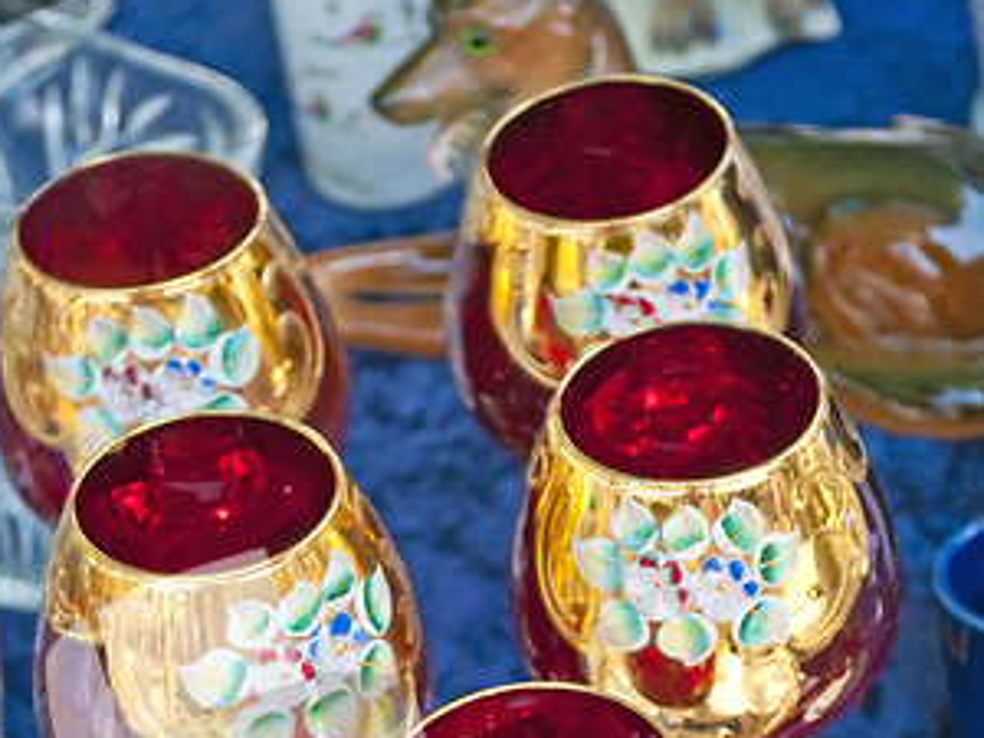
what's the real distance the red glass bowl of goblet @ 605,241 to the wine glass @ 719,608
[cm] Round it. 12 cm.
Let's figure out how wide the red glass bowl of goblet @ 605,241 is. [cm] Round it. 9 cm.
